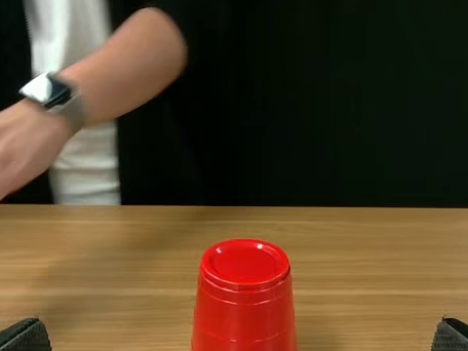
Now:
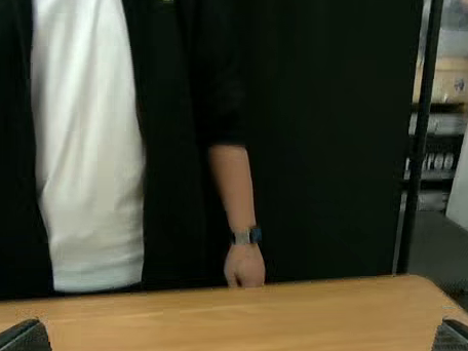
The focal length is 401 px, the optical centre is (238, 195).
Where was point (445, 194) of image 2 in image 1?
out of view
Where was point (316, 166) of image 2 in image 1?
[395, 91]
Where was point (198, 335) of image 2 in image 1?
hidden
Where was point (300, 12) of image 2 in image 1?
out of view
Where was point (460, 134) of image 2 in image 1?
out of view
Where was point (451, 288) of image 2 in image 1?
out of view
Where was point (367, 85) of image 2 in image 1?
out of view
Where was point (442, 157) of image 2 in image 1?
out of view
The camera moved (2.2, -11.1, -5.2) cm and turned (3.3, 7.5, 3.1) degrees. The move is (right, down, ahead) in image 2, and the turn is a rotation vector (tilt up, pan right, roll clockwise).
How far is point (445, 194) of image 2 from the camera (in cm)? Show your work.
In image 1: out of view, so can't triangulate
Estimated depth: about 238.1 cm
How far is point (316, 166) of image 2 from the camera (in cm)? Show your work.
In image 1: (395, 91)
Lens distortion: small
Corrected for the turn = (395, 91) rotated by (-3.3, -7.5, -3.1) degrees = (331, 112)
Shift in y = 112 - 166 = -54 px
Pixels from centre = 112 - 195 = -83 px
Depth = (focal length * move down - pixels from centre * move ahead) / shift = (401 * (-11.1) - (-83) * (-5.2)) / (-54) = (-4451.1 - 431.6) / (-54) = -4882.7 / (-54) = 90.4 cm
